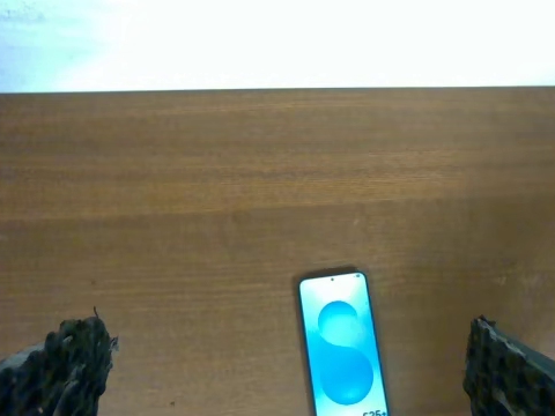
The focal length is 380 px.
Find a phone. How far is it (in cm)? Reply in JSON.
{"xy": [347, 383], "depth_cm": 38.4}
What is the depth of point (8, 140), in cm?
40.9
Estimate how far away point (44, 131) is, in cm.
41.6
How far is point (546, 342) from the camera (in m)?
0.426
